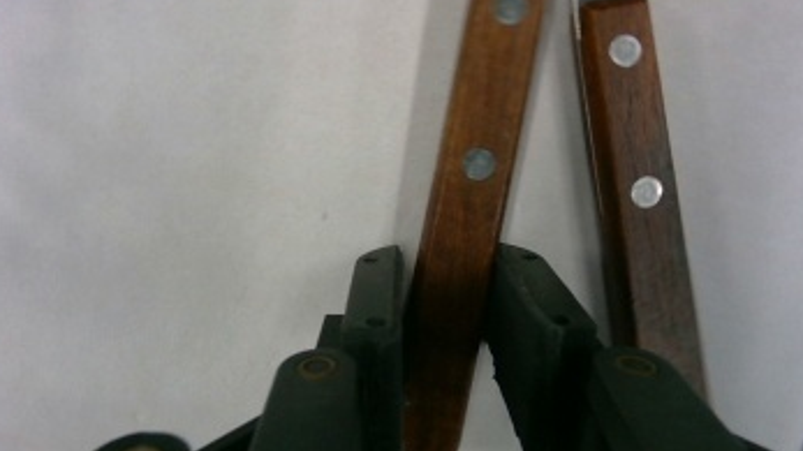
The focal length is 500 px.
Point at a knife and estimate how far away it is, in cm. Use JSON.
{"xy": [644, 257], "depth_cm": 9.8}
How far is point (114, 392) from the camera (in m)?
0.113
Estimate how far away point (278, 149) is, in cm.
10.6
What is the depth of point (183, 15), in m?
0.104
